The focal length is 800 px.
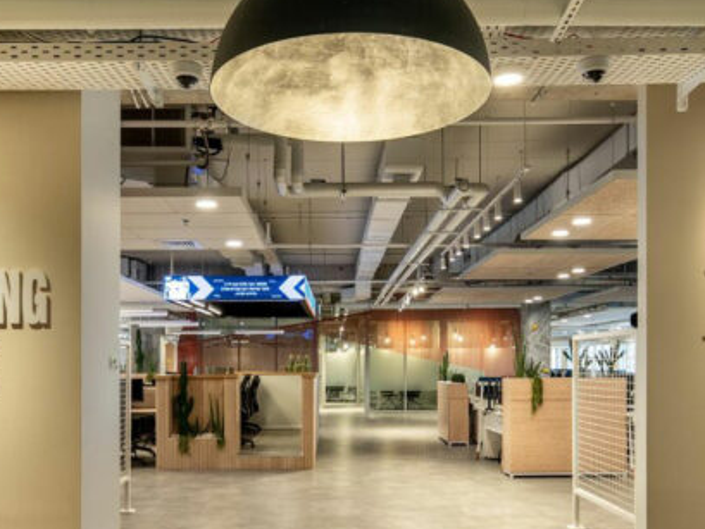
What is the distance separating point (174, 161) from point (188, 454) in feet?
14.3

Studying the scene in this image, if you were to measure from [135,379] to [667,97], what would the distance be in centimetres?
868

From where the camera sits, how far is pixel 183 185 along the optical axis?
8.48 metres

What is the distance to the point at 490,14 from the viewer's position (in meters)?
3.65

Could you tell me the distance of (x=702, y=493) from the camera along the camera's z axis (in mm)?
5328

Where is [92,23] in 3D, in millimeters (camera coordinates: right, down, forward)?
(-1200, -1110, 3628)

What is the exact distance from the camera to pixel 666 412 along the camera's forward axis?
5372 millimetres

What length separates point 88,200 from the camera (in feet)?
16.2

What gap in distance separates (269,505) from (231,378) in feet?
9.45

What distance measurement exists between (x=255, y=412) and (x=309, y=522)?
5.64 meters

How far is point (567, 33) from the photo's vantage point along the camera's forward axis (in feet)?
13.8

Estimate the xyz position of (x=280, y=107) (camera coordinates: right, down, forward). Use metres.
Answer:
(-0.17, -0.37, 1.89)

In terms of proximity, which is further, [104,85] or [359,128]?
[104,85]

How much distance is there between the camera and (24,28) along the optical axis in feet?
12.0

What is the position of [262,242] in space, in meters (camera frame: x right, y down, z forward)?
(-1.24, -0.31, 10.92)

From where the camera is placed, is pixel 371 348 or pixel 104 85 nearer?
pixel 104 85

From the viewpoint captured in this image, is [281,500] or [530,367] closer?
[281,500]

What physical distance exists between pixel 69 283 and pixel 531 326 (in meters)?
18.1

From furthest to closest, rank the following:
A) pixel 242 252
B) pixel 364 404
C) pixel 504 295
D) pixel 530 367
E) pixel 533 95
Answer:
pixel 364 404, pixel 504 295, pixel 242 252, pixel 530 367, pixel 533 95

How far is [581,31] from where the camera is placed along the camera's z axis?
431 cm

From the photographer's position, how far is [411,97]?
188 cm

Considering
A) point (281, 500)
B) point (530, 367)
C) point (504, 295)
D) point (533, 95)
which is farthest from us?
point (504, 295)

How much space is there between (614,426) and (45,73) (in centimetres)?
699
